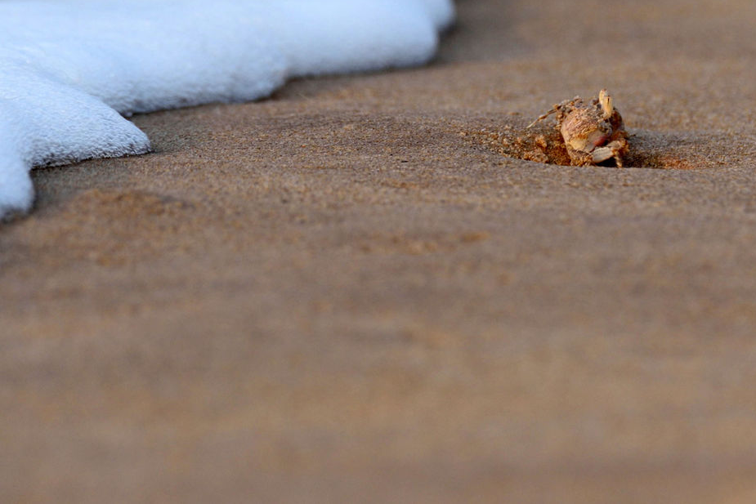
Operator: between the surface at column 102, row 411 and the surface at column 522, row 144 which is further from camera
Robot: The surface at column 522, row 144
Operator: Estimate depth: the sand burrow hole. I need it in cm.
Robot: 58.0 cm
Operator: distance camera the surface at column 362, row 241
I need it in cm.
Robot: 46.8 cm
